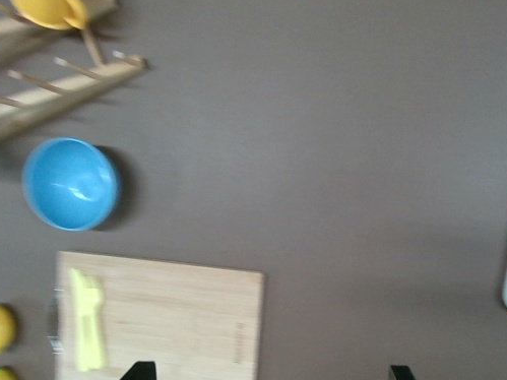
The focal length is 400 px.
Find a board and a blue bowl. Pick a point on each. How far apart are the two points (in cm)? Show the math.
Board: pixel (174, 329), depth ~ 63.3 cm
Blue bowl: pixel (70, 183), depth ~ 60.9 cm
Gap across the image ~ 28.0 cm
Depth gap = 63.3 - 60.9 = 2.4 cm
Total distance = sqrt(gap across the image**2 + depth gap**2) = sqrt(28.0**2 + 2.4**2) = 28.1 cm
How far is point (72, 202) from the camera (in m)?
0.611
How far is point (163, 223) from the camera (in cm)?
62.6
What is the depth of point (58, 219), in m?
0.593
